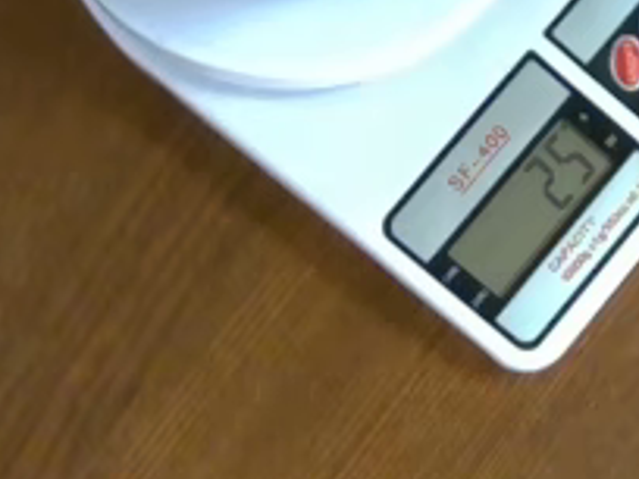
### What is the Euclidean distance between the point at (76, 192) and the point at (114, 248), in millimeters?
The distance is about 21 mm.

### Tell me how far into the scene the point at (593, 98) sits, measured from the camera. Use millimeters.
289 mm from the camera.

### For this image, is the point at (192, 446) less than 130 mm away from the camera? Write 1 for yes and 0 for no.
0

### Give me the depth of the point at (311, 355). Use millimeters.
I'd say 306 mm.

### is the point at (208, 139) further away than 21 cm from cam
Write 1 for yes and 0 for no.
1

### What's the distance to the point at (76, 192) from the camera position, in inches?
Around 13.0 in.

